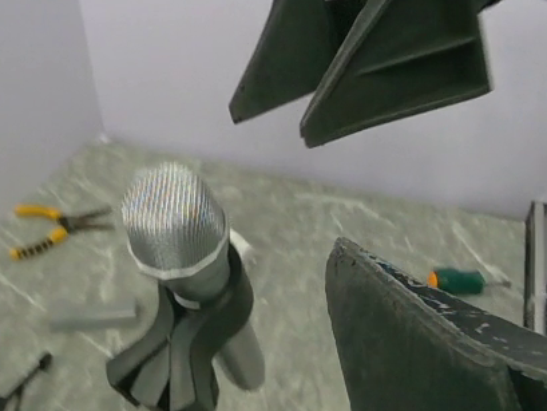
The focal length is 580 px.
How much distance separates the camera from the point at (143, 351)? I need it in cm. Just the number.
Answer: 29.2
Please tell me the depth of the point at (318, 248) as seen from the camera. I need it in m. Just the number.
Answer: 0.793
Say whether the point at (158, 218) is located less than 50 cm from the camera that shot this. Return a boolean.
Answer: True
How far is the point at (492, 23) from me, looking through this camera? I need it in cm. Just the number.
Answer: 74.2
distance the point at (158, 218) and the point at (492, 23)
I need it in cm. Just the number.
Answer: 62.9
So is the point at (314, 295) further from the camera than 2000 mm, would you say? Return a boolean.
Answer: False
